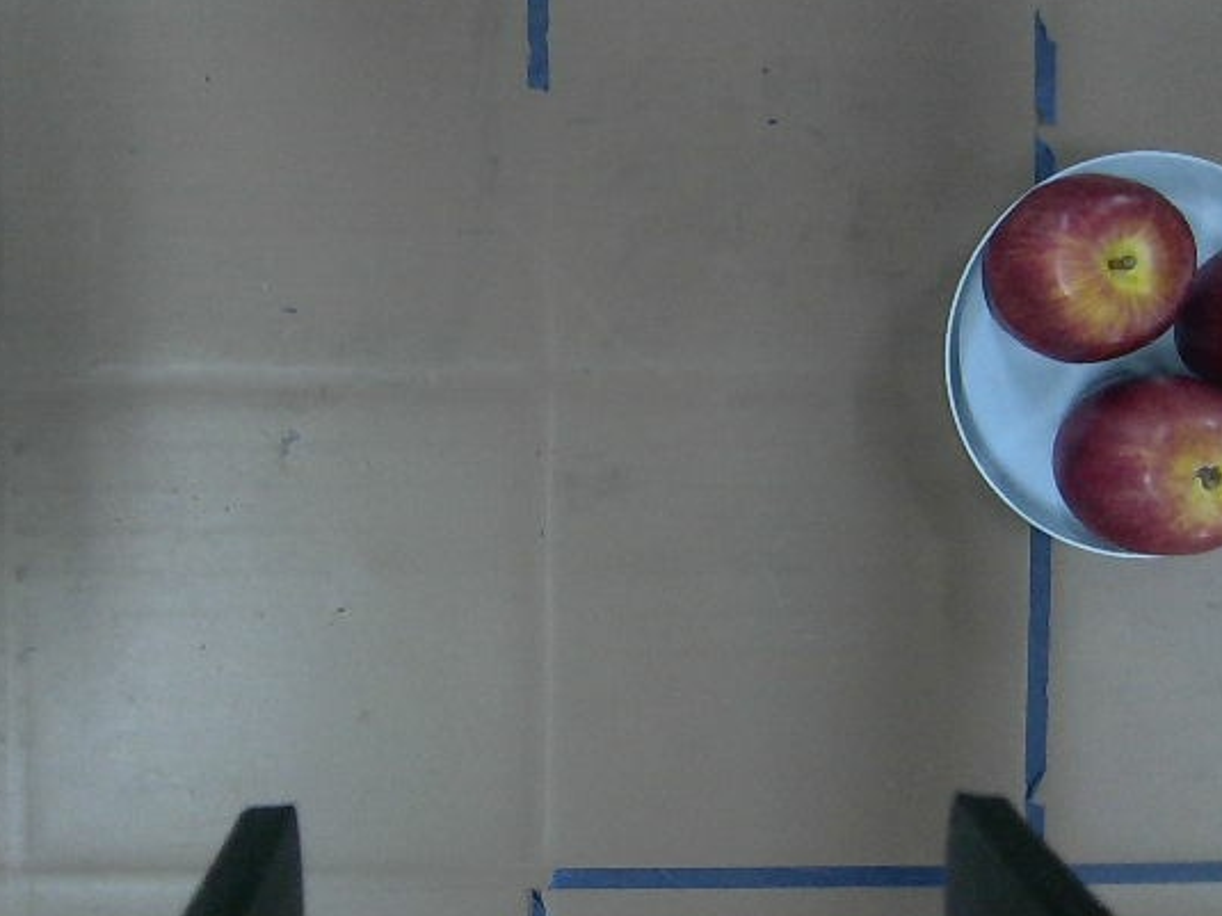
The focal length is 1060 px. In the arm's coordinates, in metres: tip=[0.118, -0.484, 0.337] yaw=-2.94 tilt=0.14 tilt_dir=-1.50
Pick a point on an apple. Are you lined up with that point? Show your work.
Apple: at (1090, 259)
Going straight down, the gripper lands at: (559, 595)
Error right in the image ~ 0.209 m
Error up in the image ~ 0.136 m
Image right, in the arm's axes = (cos(yaw), sin(yaw)) = (cos(-2.94), sin(-2.94)) = (-0.980, -0.200)
Image up, in the arm's axes = (-sin(yaw), cos(yaw)) = (0.200, -0.980)
Move = error right * image right + error up * image up = 0.209 * (-0.980, -0.200) + 0.136 * (0.200, -0.980) = (-0.178, -0.175) m
Goal = tip + move = (0.118, -0.484) + (-0.178, -0.175) = (-0.060, -0.659) m
Length of the move = sqrt((-0.178)**2 + (-0.175)**2) = 0.250 m
Lined up (within 0.02 m)? 0.250 >= 0.02, so no
